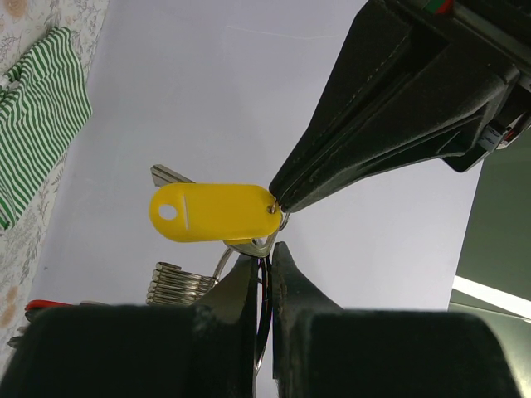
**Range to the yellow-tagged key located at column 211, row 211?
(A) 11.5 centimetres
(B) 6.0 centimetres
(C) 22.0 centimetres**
(A) 11.5 centimetres

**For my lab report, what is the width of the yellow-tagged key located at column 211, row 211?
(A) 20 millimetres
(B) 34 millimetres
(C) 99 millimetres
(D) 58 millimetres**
(A) 20 millimetres

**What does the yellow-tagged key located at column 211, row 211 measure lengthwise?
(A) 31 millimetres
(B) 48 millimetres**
(B) 48 millimetres

